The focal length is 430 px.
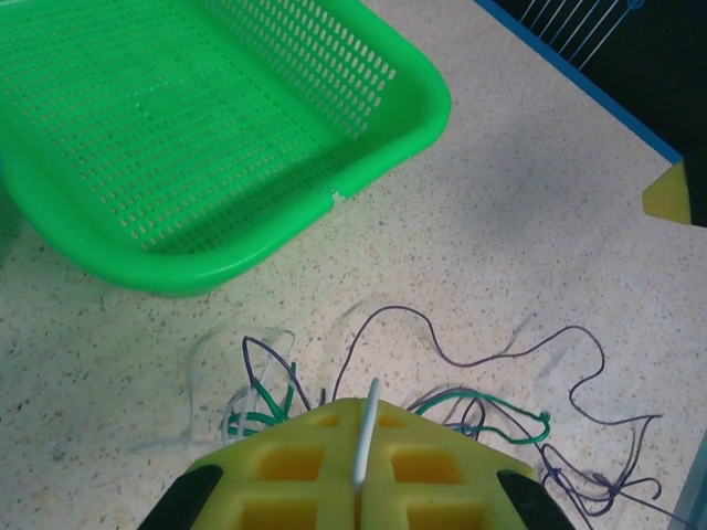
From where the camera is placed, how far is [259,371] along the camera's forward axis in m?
0.263

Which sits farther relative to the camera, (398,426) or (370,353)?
(370,353)

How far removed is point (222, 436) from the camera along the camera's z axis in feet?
0.788

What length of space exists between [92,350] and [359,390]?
16.0cm

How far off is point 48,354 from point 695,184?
1.175ft

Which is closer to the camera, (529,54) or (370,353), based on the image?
(370,353)

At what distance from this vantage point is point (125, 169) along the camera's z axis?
303 mm

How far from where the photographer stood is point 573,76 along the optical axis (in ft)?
1.878

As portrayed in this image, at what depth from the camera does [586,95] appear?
54.3 centimetres

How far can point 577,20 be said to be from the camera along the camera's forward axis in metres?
0.563

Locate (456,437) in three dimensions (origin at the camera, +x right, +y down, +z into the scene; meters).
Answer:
(0.018, 0.029, 0.073)

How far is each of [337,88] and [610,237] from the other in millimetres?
296

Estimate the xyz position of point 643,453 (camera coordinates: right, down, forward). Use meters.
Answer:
(0.210, 0.137, 0.308)

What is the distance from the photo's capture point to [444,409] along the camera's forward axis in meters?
0.284

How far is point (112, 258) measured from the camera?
17.4 cm

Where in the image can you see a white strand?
(365, 436)

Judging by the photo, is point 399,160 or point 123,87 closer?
point 399,160

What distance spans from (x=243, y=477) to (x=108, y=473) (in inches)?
8.09
